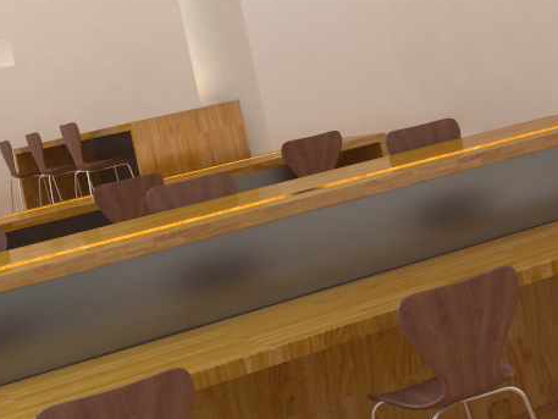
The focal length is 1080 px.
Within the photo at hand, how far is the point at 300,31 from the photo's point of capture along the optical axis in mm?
9633

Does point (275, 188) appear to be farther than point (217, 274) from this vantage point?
Yes

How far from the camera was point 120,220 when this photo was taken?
552 cm

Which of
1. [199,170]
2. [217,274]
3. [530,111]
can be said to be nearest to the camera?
[217,274]

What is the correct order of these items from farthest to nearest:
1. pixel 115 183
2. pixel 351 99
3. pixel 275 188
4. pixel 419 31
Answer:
pixel 351 99 > pixel 419 31 > pixel 115 183 > pixel 275 188

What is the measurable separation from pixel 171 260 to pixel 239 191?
3541 mm

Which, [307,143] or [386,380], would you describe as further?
[307,143]

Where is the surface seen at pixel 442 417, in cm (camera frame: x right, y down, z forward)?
(55, 70, 379)

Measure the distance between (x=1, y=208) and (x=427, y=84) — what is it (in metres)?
4.16

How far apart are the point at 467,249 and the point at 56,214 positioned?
8.38ft

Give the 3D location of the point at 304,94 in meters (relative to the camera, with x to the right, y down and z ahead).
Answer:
(0.23, -1.04, 9.85)

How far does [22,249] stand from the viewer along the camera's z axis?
3802mm

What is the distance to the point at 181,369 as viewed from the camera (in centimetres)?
255

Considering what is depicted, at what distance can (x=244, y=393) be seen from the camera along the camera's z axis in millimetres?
3453

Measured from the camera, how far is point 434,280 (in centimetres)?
342

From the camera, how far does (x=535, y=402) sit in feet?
13.0

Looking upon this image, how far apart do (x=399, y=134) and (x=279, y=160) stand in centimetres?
154

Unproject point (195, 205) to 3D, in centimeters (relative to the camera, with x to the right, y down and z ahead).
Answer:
(-32, -1, 414)

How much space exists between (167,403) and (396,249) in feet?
4.70

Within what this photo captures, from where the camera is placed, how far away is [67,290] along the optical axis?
10.6 feet

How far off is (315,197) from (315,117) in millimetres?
6214

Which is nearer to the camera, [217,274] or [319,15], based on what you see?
[217,274]

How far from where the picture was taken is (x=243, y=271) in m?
3.50
